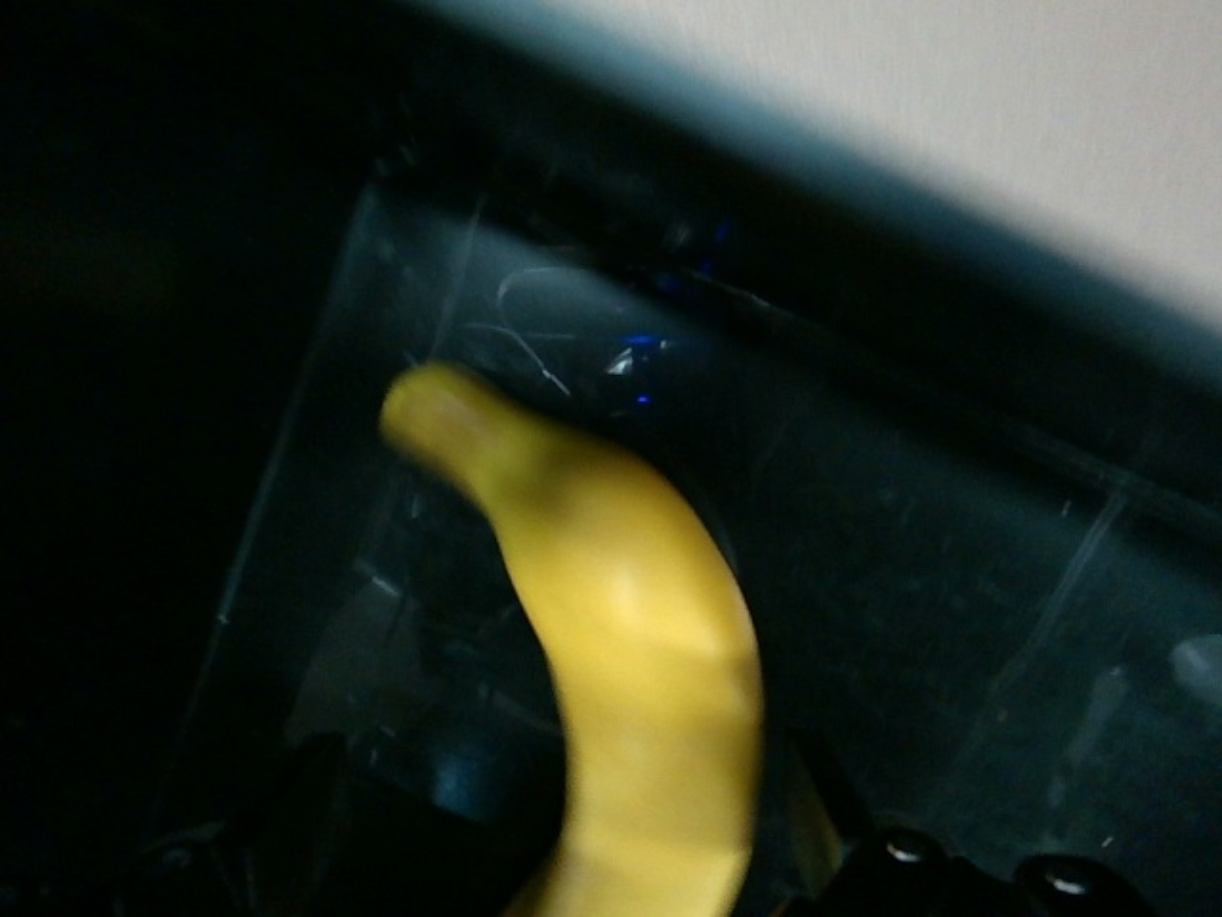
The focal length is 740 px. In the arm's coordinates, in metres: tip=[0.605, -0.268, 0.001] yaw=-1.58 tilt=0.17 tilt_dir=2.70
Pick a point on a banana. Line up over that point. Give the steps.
Banana: pixel (625, 587)
Where the gripper would land: (570, 746)
Offset right in the picture ≈ 0.016 m
Offset up in the picture ≈ 0.054 m
Picture right, in the arm's axes = (cos(yaw), sin(yaw)) = (cos(-1.58), sin(-1.58)) = (-0.009, -1.000)
Picture up, in the arm's axes = (-sin(yaw), cos(yaw)) = (1.000, -0.009)
Move = offset right * picture right + offset up * picture up = 0.016 * (-0.009, -1.000) + 0.054 * (1.000, -0.009) = (0.054, -0.016) m
Target = tip + move = (0.605, -0.268) + (0.054, -0.016) = (0.659, -0.284) m
Length of the move = sqrt(0.054^2 + (-0.016)^2) = 0.056 m
Lined up already (within 0.02 m)? 0.056 >= 0.02, so no
